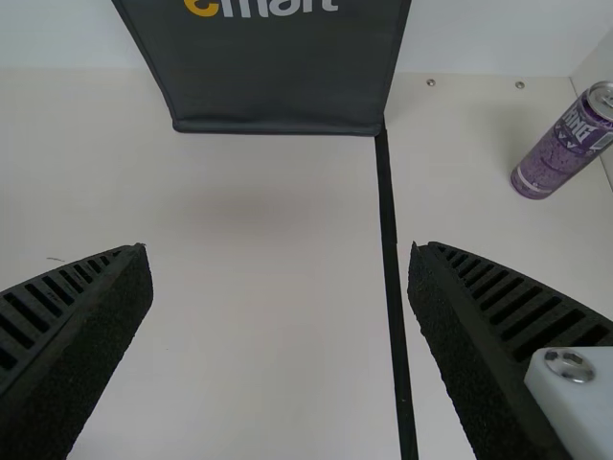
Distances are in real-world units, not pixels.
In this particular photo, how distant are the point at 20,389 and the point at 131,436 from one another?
0.387 m

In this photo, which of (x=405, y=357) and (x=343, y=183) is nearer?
(x=405, y=357)

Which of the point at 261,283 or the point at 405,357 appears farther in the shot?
the point at 261,283

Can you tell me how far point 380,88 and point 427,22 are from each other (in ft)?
0.470

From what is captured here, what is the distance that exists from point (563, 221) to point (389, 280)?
0.251 metres

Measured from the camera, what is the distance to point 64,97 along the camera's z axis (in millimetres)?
565

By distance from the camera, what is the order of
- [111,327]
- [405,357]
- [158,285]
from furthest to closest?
[158,285], [405,357], [111,327]

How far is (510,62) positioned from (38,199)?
0.708 meters

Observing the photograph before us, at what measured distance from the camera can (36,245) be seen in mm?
464

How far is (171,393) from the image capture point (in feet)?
1.296

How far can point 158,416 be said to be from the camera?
385 mm

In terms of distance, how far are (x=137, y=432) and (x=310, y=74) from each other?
43.8 cm

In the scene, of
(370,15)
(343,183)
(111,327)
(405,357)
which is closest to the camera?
(111,327)

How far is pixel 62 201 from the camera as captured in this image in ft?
1.607

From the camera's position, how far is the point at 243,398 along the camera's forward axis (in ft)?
1.293

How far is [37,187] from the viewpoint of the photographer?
1.635 ft

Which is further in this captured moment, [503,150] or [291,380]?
[503,150]

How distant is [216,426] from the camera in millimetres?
382

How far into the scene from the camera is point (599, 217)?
49.2cm

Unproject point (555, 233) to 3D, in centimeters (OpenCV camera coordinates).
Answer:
(32.0, 0.5, 48.1)

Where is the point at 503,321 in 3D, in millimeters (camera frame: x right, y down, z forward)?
(41, 19, 78)

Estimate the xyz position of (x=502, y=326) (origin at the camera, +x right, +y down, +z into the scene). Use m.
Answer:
(0.040, 0.020, 0.077)

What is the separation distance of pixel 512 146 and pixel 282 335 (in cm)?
41.9
